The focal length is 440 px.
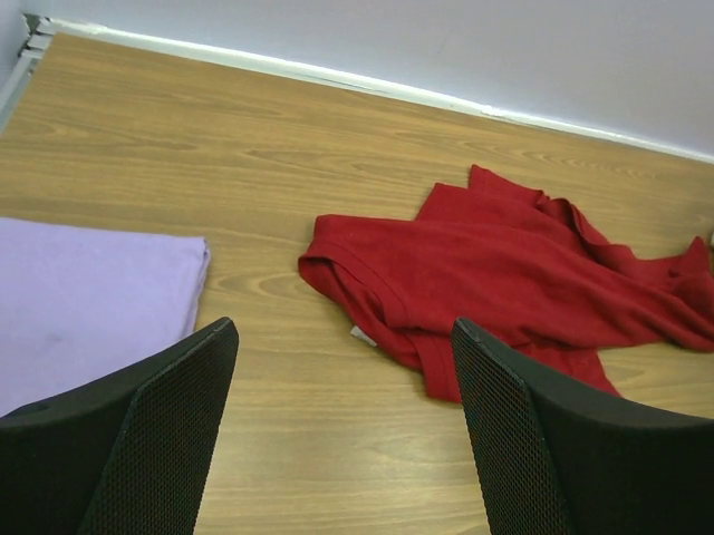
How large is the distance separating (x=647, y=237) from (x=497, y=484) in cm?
61.7

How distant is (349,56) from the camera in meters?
0.59

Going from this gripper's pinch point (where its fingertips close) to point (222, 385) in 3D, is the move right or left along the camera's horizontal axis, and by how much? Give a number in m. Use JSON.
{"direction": "left", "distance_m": 0.036}

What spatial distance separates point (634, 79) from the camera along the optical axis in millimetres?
635

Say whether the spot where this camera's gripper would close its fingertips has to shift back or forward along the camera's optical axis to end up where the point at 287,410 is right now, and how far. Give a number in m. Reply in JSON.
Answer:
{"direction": "forward", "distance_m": 0.206}

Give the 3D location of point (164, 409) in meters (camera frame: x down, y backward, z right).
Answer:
(0.030, -0.097, -0.044)

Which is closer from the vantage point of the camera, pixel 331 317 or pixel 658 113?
pixel 331 317

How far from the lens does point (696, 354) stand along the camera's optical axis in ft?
1.66

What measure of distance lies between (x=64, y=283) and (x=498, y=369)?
1.157 ft

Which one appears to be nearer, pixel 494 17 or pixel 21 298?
pixel 21 298

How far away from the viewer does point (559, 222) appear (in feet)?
1.74

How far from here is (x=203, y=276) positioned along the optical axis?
0.38 m

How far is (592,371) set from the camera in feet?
1.47

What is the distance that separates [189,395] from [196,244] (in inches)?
11.25

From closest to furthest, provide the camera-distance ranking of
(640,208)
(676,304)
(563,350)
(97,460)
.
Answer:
1. (97,460)
2. (563,350)
3. (676,304)
4. (640,208)

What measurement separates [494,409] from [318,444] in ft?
0.90

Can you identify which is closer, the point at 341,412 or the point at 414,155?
the point at 341,412

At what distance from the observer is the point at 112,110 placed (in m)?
0.47

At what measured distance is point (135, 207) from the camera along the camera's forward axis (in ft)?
1.36

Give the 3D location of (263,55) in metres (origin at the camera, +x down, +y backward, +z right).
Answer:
(-0.291, -0.579, -0.128)

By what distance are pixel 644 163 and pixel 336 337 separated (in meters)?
0.60

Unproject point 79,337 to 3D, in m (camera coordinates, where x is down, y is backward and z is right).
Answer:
(0.047, -0.319, -0.207)

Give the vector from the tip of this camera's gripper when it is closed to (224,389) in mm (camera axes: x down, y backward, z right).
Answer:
(18, 11, -36)

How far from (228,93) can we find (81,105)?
156mm

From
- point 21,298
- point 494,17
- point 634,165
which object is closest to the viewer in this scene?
point 21,298

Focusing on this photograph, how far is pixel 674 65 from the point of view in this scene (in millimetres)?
618

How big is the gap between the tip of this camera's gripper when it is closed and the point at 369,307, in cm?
24.5
